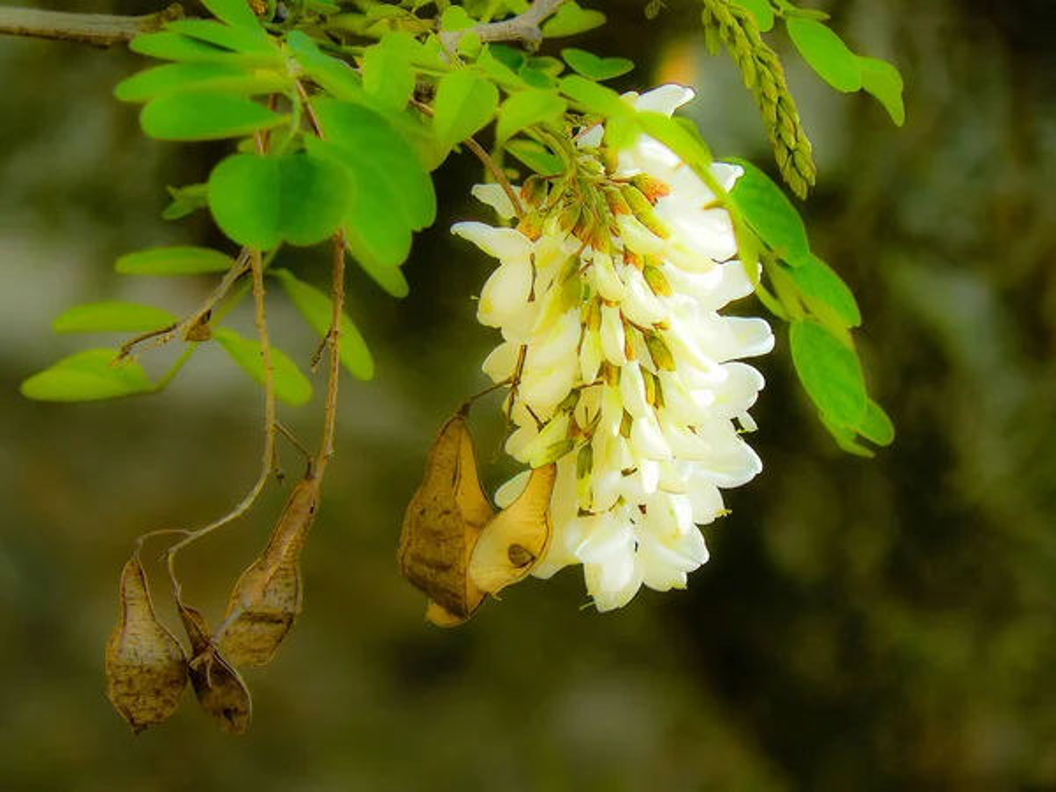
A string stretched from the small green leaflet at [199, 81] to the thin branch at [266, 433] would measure 8.8 centimetres.
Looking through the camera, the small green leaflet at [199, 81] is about 33.7 centimetres away.
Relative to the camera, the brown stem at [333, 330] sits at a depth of 39.8 centimetres.
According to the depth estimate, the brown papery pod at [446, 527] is 40.6 centimetres from the camera.
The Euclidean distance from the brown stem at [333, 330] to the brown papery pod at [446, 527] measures 5.5 centimetres.
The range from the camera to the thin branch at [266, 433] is 38.8 centimetres.
